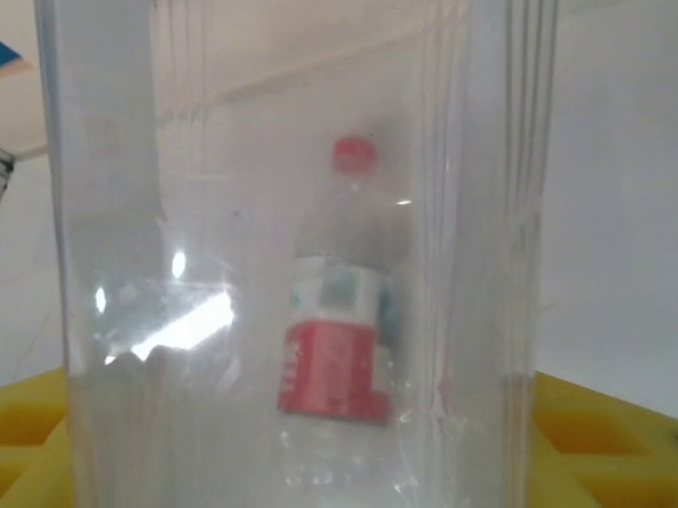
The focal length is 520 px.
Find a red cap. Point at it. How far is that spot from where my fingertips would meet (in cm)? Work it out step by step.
Where the fingertips would meet: at (299, 376), depth ≈ 9.4 cm
Red cap: at (354, 153), depth ≈ 48.8 cm
Ahead = object depth - fingertip depth = 48.8 - 9.4 = 39.4 cm
Right of the fingertips ≈ 5.7 cm
Down from the fingertips ≈ -6.8 cm
Distance = sqrt(ahead^2 + right^2 + down^2) = sqrt(39.4^2 + 5.7^2 + (-6.8)^2) = 40.4 cm
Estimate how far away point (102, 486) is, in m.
0.066
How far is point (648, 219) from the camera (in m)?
0.292
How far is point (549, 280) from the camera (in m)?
0.306
